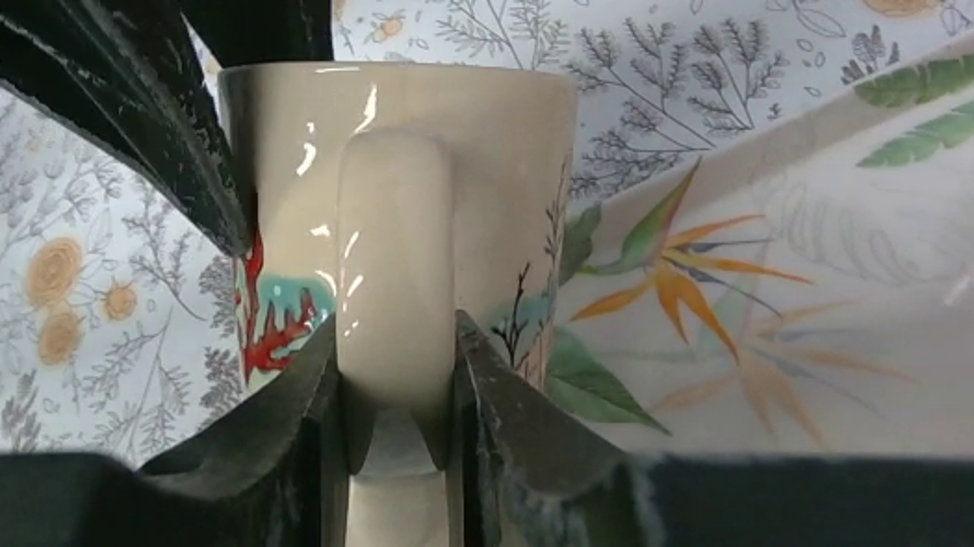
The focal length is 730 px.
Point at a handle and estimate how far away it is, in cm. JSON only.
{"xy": [397, 303], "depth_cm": 11.1}
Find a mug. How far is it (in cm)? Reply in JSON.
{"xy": [409, 182], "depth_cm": 11.6}
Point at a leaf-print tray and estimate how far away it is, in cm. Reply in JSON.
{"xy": [780, 295], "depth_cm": 24.4}
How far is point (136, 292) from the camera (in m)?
0.360
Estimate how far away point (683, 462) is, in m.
0.034
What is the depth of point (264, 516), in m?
0.066
